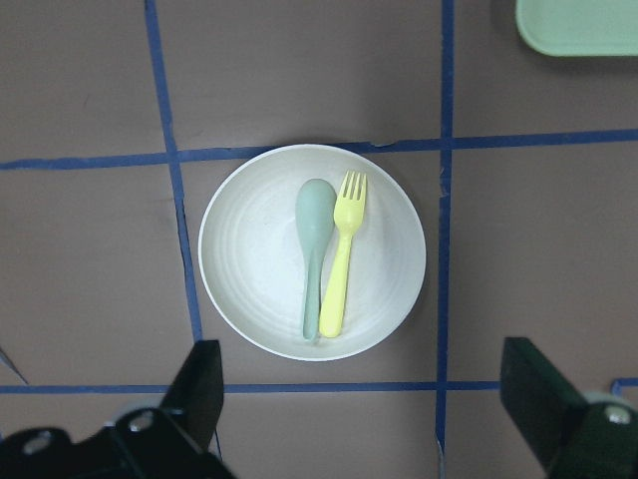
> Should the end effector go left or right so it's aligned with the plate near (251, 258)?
left
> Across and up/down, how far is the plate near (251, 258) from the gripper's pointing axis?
0.088 m left, then 0.038 m down
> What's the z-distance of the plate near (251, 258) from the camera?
about 0.437 m
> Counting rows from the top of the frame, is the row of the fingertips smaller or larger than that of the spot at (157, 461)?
smaller
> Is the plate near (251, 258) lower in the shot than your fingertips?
no
